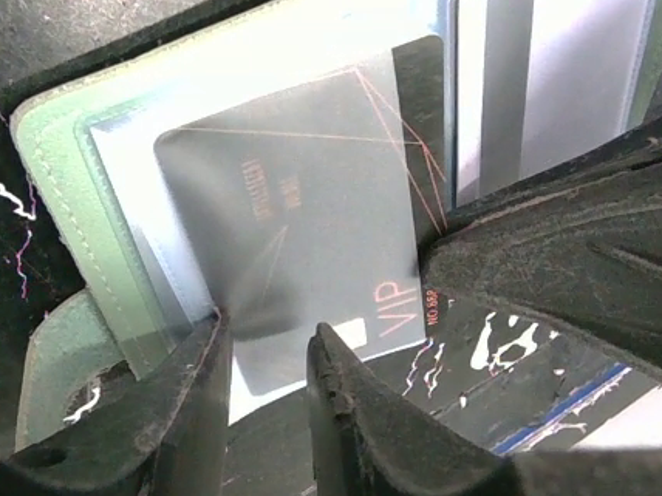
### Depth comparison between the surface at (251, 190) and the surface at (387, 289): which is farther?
the surface at (387, 289)

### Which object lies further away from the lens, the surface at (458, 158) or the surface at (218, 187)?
the surface at (458, 158)

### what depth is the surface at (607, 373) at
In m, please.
approximately 0.350 metres

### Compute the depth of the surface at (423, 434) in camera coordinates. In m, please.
approximately 0.083 metres

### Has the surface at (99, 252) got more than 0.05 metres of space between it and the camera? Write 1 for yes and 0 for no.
1

